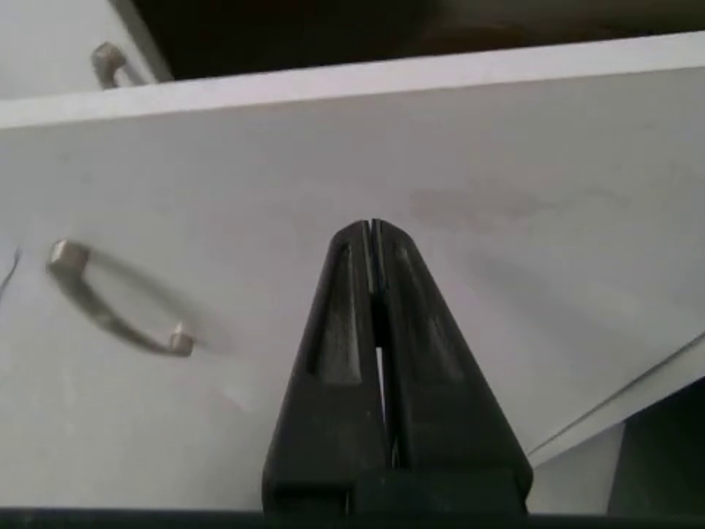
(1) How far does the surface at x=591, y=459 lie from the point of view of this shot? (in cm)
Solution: That's 85.7 cm.
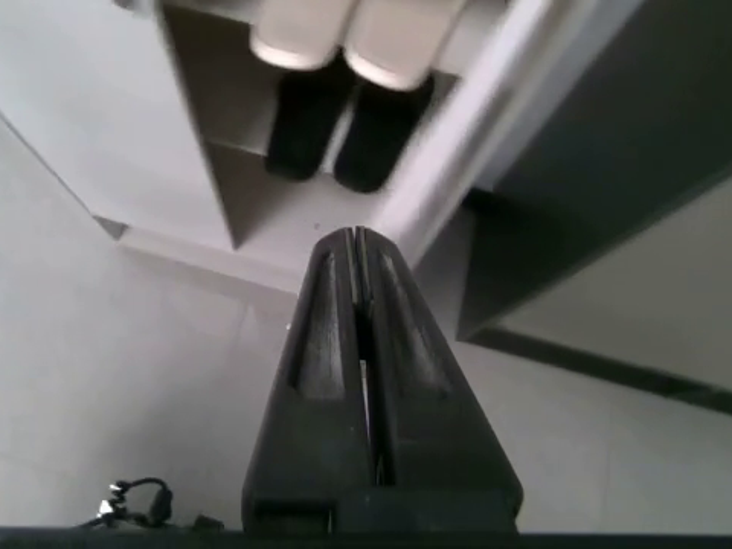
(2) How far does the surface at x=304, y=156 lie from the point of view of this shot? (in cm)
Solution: That's 67.7 cm.
